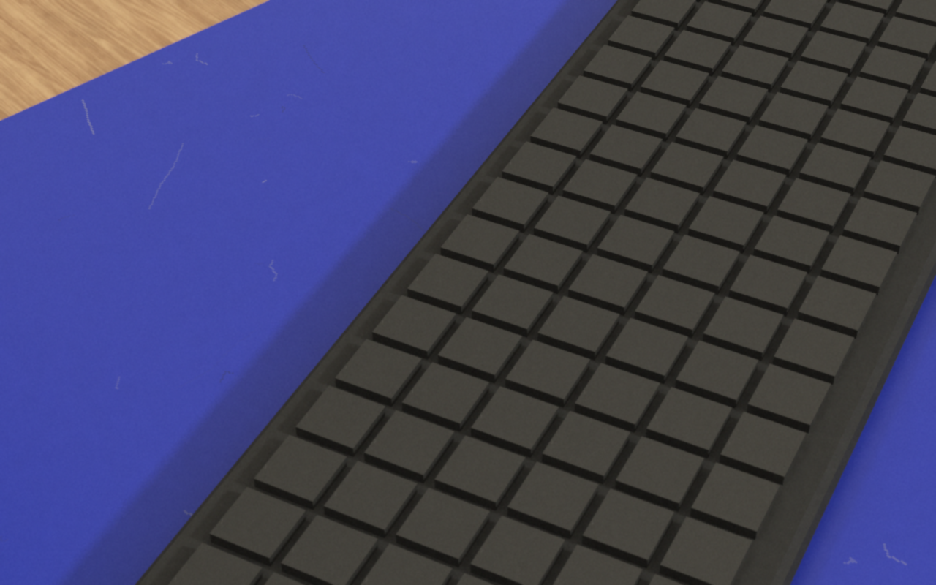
Along the camera's viewing axis, pixel (643, 267) is 0.474m out.
The z-distance from the camera to the keyboard located at (620, 323) is 0.459m.
Of pixel (46, 369) and pixel (620, 519), the lower depth value goes to pixel (620, 519).
Pixel (676, 433) appears at a camera distance of 0.425m.
A straight line from pixel (643, 267) to the keyboard located at (620, 323) would be 0.022m long.
The range from the camera to pixel (635, 387) is 0.437m.
